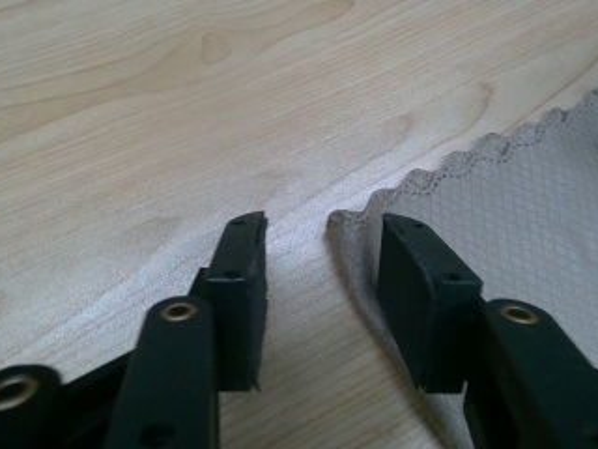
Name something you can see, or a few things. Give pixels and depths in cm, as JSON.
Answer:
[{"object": "diamond-patterned cloth", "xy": [544, 214], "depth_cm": 10.6}]

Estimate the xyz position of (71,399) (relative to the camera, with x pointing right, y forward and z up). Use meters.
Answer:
(-0.034, 0.060, -0.027)

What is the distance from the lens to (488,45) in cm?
15.4

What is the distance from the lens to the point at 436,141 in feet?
0.441

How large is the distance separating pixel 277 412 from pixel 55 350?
0.059m

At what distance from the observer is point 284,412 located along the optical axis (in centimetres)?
9.8

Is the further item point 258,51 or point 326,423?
point 258,51

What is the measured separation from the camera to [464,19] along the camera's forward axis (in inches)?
6.27

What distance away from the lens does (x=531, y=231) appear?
103mm

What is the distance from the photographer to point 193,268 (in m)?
0.112

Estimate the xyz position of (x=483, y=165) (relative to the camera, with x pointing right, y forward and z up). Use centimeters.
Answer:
(5.1, 11.5, 1.6)

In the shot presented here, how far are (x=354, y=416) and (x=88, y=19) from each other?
0.533ft

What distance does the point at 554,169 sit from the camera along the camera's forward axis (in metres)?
0.115

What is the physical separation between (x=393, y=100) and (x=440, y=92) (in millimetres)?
17

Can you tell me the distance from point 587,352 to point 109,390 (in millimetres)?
100

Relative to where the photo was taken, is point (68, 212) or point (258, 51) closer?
point (68, 212)

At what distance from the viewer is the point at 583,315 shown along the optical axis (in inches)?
3.76

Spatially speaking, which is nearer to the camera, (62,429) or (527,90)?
(62,429)
